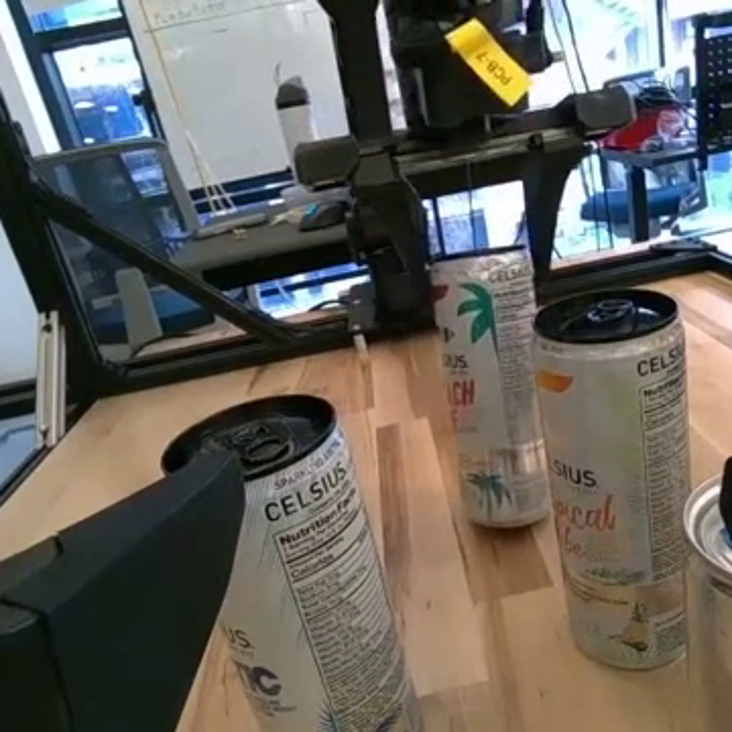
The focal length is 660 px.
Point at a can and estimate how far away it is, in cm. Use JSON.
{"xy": [613, 346], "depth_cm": 22.8}
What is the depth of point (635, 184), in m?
2.762
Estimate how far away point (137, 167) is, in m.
2.261
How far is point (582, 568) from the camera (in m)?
0.274
